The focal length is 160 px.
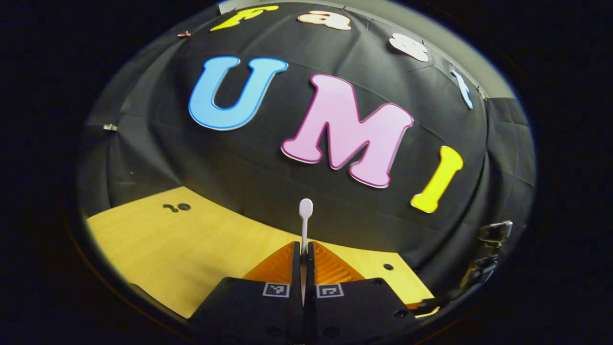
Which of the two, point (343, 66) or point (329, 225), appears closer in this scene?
point (343, 66)

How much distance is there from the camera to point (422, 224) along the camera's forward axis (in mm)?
504

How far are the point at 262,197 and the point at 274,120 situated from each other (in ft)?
0.92

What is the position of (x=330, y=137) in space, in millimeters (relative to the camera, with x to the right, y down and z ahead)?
(70, -123, 410)

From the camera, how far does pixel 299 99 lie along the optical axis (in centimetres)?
38.2

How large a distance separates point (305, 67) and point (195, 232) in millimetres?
649

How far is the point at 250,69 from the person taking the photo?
345 mm

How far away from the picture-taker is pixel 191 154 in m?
0.44

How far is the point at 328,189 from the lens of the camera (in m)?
0.47

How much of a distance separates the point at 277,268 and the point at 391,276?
0.60 metres

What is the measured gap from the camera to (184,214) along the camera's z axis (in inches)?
15.01

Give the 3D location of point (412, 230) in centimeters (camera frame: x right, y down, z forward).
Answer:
(46.6, 26.6, 51.5)

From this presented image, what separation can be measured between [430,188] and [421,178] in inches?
3.24

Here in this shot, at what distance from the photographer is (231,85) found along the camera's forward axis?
1.183 ft

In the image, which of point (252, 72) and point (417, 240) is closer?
point (252, 72)

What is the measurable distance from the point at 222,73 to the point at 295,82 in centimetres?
26.2

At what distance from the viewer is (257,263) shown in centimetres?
34.1

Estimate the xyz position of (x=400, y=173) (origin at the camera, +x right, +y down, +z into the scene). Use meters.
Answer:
(0.310, -0.011, 0.436)

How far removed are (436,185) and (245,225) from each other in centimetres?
75.1

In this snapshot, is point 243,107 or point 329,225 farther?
point 329,225

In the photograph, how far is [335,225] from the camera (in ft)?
1.67
